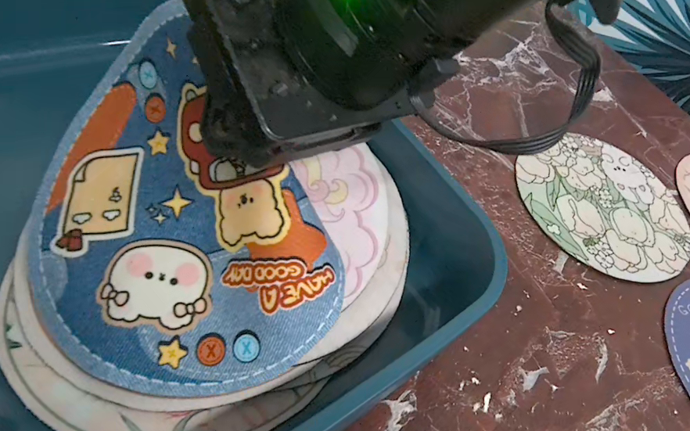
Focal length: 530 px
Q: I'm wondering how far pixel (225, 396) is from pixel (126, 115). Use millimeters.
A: 138 millimeters
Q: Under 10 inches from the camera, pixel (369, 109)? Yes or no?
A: yes
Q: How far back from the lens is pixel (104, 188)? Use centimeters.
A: 29.4 centimeters
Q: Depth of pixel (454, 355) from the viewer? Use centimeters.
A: 32.6 centimeters
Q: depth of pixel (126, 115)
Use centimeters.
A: 29.1 centimeters
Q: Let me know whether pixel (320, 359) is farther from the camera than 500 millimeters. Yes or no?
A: no
